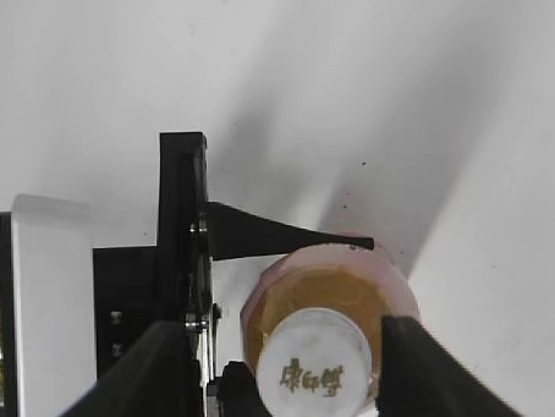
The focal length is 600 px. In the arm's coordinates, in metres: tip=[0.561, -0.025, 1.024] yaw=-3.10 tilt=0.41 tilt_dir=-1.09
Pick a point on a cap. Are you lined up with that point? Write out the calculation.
Cap: at (316, 388)
Going straight down, the gripper lands at: (301, 334)
Offset right in the image ~ 0.004 m
Offset up in the image ~ -0.012 m
Image right, in the arm's axes = (cos(yaw), sin(yaw)) = (cos(-3.10), sin(-3.10)) = (-0.999, -0.042)
Image up, in the arm's axes = (-sin(yaw), cos(yaw)) = (0.042, -0.999)
Move = offset right * image right + offset up * image up = 0.004 * (-0.999, -0.042) + (-0.012) * (0.042, -0.999) = (-0.005, 0.012) m
New position = tip + move = (0.561, -0.025) + (-0.005, 0.012) = (0.556, -0.013) m
Distance to move = sqrt((-0.005)**2 + 0.012**2) = 0.013 m
Lined up (within 0.02 m)? 0.013 < 0.02, so yes
